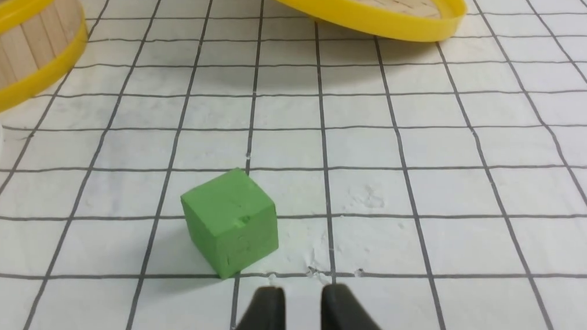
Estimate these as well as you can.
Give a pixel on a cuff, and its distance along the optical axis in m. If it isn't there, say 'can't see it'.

can't see it

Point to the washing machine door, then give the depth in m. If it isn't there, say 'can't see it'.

can't see it

